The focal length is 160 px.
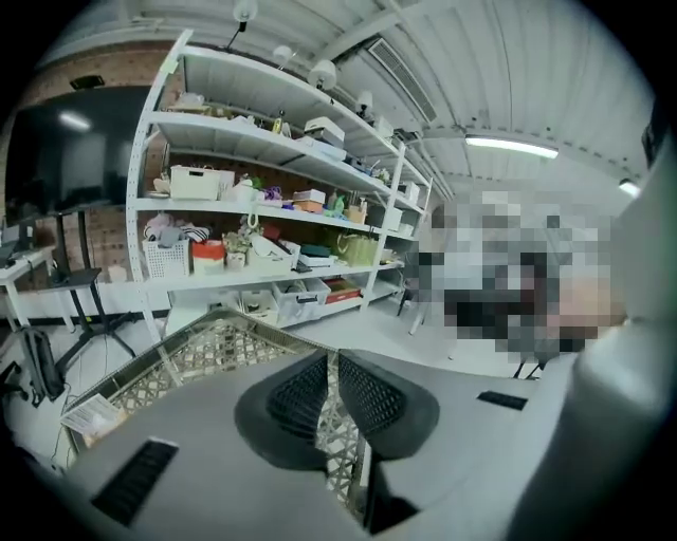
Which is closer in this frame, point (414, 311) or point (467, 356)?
point (467, 356)

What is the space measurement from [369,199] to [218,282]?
1978 mm

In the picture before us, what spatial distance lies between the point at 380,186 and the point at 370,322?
147.7 cm

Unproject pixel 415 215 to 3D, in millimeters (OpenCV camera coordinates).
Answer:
(1266, -862, 2254)

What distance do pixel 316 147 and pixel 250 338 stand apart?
1.102 metres

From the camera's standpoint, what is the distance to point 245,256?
1079 millimetres

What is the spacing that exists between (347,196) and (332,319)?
151.6cm

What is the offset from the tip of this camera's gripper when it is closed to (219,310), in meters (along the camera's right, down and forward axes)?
(-0.428, 0.094, 0.397)

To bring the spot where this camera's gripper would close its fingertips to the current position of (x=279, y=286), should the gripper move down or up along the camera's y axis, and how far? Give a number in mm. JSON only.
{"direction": "down", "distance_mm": 104}

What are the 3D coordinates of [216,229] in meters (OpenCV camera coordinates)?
(-1.027, -0.356, 1.196)

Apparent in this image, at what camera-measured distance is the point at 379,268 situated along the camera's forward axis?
185.7 cm

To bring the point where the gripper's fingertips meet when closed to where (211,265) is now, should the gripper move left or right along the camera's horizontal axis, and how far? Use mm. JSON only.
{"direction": "left", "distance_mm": 683}

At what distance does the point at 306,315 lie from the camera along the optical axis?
51.01 inches

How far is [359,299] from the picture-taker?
6.227 feet

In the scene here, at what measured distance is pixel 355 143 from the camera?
1.340m

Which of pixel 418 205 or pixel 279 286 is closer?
pixel 279 286

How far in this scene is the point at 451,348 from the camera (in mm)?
1488

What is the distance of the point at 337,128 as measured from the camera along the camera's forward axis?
0.951 m

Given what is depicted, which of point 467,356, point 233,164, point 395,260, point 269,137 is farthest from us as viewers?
point 395,260

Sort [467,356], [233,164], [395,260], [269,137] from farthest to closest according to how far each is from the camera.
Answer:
[395,260]
[467,356]
[233,164]
[269,137]

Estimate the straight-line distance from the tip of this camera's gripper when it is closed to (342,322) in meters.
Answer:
1.695

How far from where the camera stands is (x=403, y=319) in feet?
6.430

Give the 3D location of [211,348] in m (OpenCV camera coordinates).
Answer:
(-0.349, 0.222, 0.362)

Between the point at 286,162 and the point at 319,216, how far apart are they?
61.2cm

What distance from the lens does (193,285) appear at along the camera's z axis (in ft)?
2.342

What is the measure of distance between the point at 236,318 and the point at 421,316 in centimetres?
174.1

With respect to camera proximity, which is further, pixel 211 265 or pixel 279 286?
pixel 279 286
